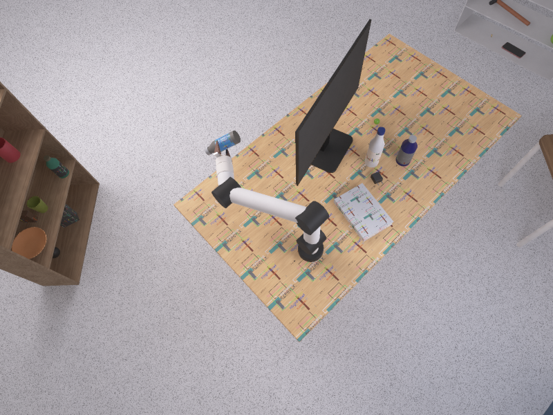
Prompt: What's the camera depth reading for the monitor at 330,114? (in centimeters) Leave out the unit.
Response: 147

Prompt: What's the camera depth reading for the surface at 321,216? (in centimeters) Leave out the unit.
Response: 122

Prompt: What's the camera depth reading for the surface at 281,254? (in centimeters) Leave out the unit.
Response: 153

